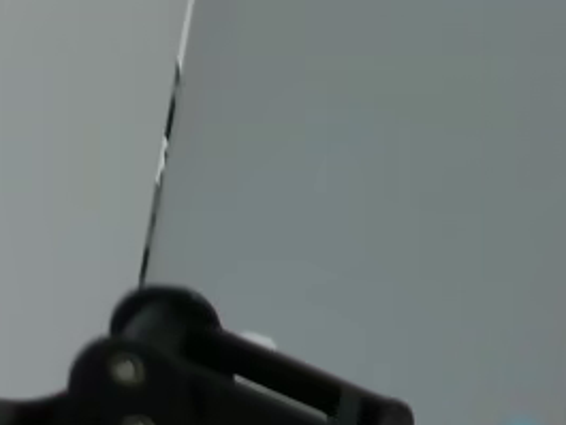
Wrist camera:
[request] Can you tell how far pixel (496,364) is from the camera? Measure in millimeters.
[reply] About 610 millimeters from the camera.
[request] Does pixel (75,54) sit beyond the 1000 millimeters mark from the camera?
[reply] Nope
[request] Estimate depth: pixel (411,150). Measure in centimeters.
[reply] That's 67.5 centimeters.
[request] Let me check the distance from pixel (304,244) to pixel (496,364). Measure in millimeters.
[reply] About 163 millimeters.
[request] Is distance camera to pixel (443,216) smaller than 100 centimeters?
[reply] Yep
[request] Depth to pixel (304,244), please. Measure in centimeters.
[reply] Around 73.6 centimeters.
